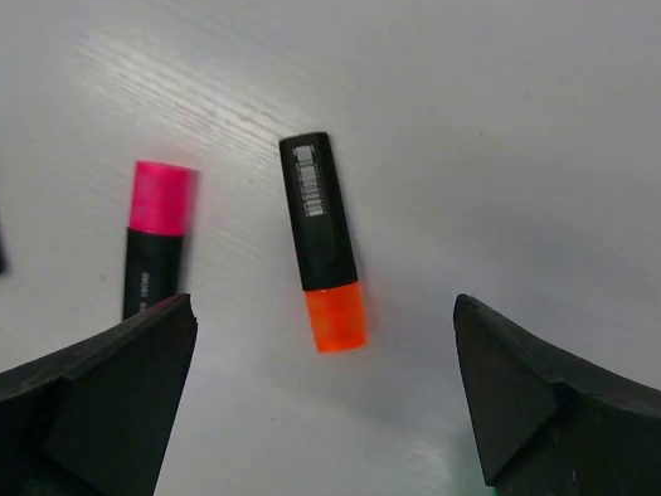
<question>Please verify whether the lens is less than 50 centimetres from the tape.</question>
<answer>I'd need a view that shows the tape, and this one doesn't.</answer>
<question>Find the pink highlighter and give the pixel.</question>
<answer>column 155, row 237</answer>
